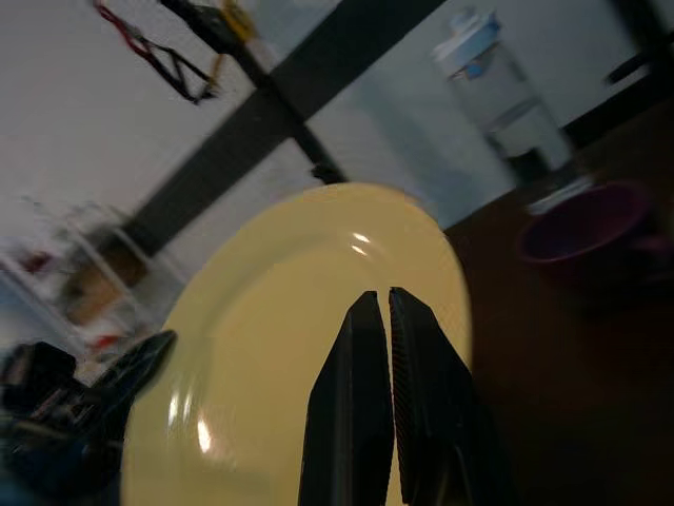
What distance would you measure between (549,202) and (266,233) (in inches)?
14.20

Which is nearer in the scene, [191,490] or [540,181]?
[191,490]

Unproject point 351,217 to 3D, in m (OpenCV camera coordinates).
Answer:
(0.007, -0.013, 0.197)

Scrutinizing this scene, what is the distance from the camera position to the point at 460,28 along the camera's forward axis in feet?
1.37

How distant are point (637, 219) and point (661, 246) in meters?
0.02

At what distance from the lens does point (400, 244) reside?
0.17m

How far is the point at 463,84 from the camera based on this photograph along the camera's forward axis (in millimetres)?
443

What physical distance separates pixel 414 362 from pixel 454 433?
15mm

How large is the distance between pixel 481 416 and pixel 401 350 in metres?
0.02

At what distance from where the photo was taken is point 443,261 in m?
0.15

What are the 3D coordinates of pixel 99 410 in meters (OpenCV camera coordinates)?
(-0.143, 0.100, 0.258)

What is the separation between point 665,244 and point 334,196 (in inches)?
8.25

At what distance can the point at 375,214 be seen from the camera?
18.6cm

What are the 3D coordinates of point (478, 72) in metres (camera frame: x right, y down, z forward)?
(0.145, -0.175, 0.431)

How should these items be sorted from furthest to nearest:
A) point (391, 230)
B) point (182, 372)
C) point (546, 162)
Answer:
point (546, 162)
point (182, 372)
point (391, 230)

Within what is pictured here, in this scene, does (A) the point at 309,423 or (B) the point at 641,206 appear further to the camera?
(B) the point at 641,206

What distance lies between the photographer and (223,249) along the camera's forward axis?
0.25 metres

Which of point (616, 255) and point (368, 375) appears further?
point (616, 255)

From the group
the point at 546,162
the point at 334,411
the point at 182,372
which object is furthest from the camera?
the point at 546,162

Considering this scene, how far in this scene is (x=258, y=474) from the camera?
0.18m

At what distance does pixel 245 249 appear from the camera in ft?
0.80

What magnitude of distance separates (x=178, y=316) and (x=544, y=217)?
283 millimetres

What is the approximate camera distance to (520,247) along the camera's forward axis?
329 mm
